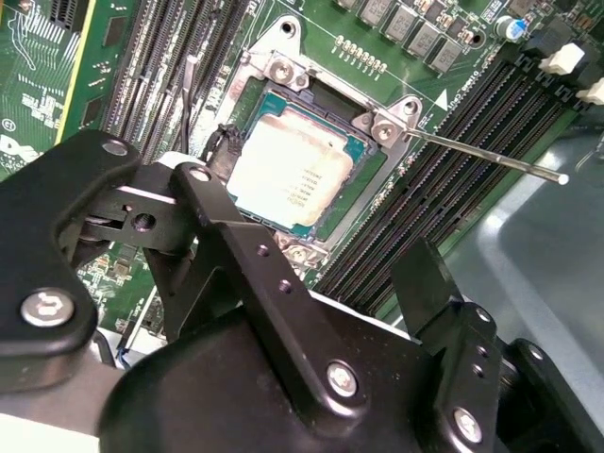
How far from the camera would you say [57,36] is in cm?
13.5

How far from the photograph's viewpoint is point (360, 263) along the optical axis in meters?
0.190

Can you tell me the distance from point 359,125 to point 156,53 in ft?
0.267

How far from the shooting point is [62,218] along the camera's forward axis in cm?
7.1

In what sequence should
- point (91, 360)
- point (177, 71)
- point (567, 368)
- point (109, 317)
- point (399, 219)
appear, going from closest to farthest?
point (91, 360) < point (567, 368) < point (177, 71) < point (399, 219) < point (109, 317)

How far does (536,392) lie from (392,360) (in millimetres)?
47

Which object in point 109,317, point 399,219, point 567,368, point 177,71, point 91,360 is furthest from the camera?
point 109,317

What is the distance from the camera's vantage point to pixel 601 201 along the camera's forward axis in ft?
0.441

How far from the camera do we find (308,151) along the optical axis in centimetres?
15.2

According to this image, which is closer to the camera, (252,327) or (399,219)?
(252,327)

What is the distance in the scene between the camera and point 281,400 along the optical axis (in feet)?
0.205

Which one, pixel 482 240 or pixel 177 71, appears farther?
pixel 482 240

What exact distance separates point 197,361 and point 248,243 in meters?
0.031

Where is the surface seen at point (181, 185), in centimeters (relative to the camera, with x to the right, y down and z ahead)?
(-3.3, -1.0, 10.2)

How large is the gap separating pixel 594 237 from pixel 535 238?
0.90 inches

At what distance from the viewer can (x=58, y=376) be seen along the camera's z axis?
0.175 feet

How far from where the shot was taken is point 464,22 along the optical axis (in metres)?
0.133

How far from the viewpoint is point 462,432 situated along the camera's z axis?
65 mm

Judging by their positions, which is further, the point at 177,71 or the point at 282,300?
the point at 177,71

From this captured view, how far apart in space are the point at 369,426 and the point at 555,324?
9.9 centimetres

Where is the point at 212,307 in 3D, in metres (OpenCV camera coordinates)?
(-0.022, 0.021, 0.093)

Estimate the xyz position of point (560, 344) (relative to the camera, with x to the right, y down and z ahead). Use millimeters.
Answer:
(87, 41, 124)
